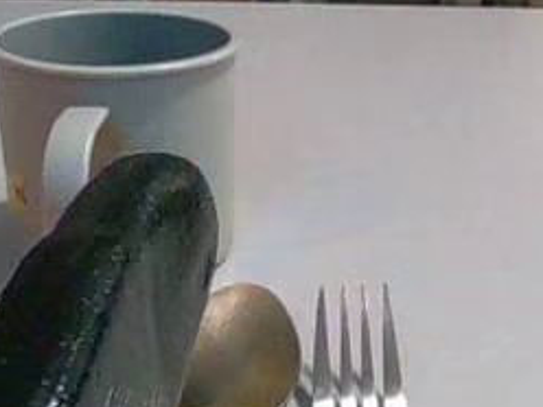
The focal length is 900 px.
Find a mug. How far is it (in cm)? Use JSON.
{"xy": [95, 86], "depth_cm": 25.0}
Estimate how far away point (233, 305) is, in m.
0.259
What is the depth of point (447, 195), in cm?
37.7
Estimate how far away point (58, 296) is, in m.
0.068
